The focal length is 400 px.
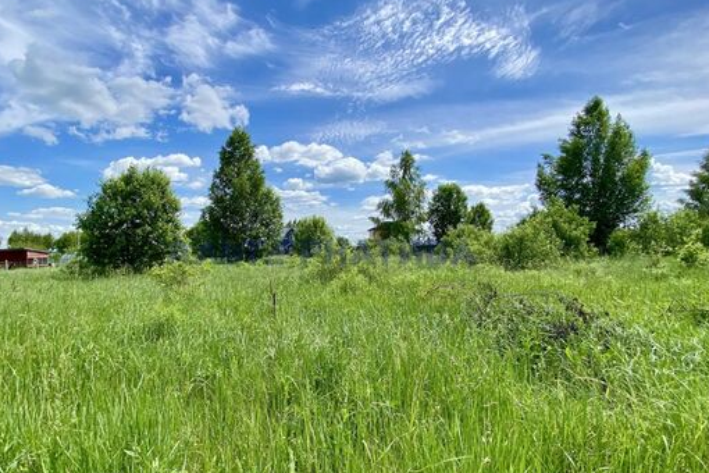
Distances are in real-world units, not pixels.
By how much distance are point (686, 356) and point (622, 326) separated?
0.91 m

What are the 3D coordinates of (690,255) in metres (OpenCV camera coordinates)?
(9.11, 0.56, 11.86)

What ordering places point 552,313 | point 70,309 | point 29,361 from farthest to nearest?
point 70,309, point 552,313, point 29,361

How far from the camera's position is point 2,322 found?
4514mm

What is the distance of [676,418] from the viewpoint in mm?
2557

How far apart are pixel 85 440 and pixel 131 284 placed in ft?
30.0

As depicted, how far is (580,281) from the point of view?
31.7 ft

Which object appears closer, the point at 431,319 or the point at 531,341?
the point at 531,341

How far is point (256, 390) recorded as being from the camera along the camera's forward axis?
10.1 feet

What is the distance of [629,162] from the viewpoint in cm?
3118

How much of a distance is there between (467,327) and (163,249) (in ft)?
54.7

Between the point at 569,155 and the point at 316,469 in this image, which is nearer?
the point at 316,469

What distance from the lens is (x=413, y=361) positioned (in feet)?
11.3

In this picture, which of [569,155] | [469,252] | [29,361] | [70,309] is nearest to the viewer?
[29,361]

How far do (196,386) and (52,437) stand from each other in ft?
4.35

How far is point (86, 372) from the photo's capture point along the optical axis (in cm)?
331

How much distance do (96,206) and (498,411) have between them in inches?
759

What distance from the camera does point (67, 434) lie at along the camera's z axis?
1.98 metres

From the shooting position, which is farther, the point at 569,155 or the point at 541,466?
the point at 569,155

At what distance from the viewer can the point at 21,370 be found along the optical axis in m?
3.24

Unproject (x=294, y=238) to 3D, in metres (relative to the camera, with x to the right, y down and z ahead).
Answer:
(-7.80, 0.37, 50.48)

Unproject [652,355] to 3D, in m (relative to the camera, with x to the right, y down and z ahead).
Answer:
(2.48, 1.01, 3.57)

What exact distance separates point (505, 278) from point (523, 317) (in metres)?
5.61
